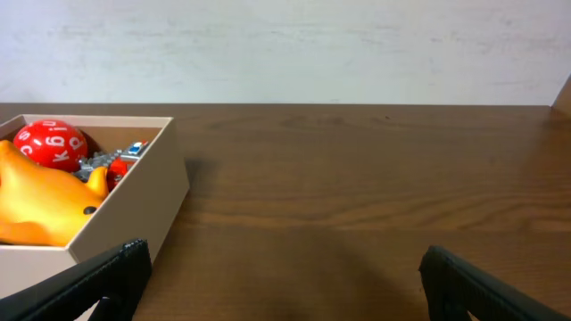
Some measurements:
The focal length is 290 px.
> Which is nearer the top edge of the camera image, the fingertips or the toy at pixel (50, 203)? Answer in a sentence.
The toy at pixel (50, 203) is closer to the top edge than the fingertips.
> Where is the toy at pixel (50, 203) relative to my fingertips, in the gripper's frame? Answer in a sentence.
The gripper should go 7.9 inches left, 2.6 inches down and 5.3 inches forward.
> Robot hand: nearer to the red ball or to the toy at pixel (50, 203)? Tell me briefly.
The toy — that one's closer.
